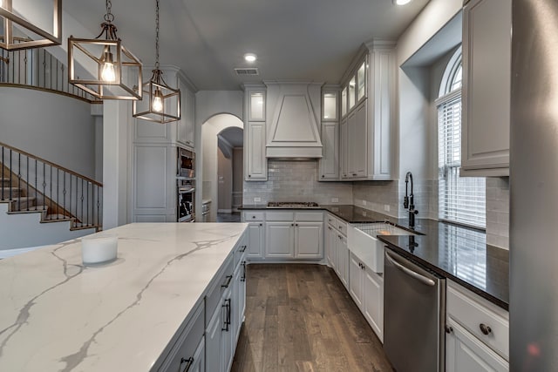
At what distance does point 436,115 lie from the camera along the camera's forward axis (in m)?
2.76

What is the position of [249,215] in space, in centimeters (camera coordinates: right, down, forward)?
(-46, 47, 424)

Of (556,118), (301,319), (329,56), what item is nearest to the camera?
(556,118)

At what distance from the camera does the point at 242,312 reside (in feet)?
7.59

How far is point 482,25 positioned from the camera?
4.97 feet

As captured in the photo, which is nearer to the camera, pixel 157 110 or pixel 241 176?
pixel 157 110

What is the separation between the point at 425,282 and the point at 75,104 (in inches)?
259

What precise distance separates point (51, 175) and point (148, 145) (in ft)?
8.22

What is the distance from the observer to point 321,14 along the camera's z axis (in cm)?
259

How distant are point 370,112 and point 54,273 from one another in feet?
9.96

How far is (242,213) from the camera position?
427 centimetres

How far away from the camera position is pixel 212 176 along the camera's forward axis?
268 inches

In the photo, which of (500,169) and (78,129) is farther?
(78,129)

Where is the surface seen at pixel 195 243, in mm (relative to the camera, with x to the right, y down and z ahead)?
(-521, 360, 1686)

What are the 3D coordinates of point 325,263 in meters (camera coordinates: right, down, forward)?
(0.74, 1.22, 4.25)

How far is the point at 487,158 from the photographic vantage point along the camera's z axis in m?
1.44

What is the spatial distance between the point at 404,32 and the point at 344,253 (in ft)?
8.22

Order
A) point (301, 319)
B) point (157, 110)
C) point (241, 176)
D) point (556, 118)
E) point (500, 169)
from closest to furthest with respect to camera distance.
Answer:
1. point (556, 118)
2. point (500, 169)
3. point (157, 110)
4. point (301, 319)
5. point (241, 176)

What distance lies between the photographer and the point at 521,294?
592 millimetres

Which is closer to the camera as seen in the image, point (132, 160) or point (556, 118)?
point (556, 118)

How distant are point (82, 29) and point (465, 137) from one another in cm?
376

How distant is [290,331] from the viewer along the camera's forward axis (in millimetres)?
2385

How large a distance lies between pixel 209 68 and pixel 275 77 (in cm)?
100
